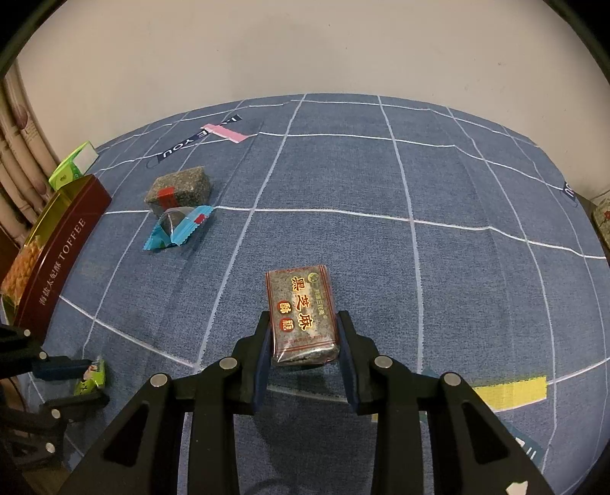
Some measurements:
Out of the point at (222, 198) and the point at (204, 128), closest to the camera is the point at (222, 198).
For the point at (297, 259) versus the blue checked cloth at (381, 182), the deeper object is the blue checked cloth at (381, 182).
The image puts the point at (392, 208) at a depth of 6.8 inches.
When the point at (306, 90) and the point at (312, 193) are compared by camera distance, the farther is the point at (306, 90).
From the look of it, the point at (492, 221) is 6.1 inches from the camera.
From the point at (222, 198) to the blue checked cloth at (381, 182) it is 5.6 inches.
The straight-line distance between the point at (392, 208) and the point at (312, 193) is 2.6 inches.
